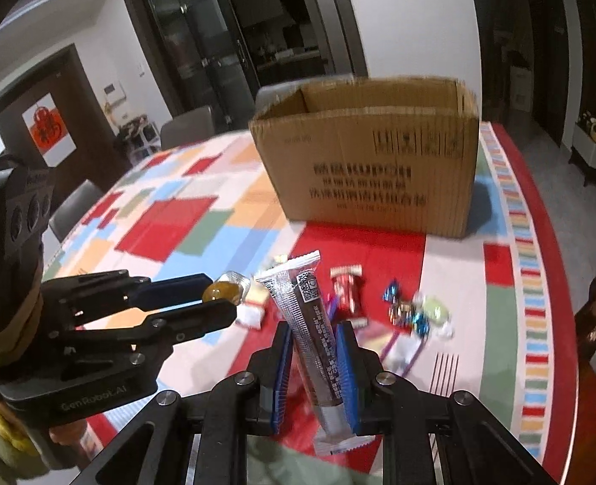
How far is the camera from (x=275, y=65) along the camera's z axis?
2.909 meters

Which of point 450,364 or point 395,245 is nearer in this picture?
point 450,364

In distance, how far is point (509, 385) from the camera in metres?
0.139

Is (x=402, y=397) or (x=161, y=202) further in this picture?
(x=161, y=202)

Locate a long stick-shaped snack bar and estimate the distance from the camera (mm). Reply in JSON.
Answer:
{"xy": [310, 327], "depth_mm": 109}

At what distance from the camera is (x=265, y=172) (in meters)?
0.504

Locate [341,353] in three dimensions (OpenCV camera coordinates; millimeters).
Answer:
(16, 43, 93)

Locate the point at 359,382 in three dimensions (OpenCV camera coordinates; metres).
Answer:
(0.019, 0.044, 0.073)

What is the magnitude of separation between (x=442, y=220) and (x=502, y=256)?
8.4 centimetres

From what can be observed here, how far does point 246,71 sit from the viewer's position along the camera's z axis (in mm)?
1438

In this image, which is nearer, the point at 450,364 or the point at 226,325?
the point at 226,325

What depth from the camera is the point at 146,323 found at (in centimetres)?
11.0

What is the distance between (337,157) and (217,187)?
0.352m

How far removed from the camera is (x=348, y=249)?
0.301 meters

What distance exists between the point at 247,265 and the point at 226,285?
171 mm

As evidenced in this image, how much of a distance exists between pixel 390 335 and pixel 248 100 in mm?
1846

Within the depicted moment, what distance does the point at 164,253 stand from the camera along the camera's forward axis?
1.359 feet

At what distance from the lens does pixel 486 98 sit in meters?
1.261
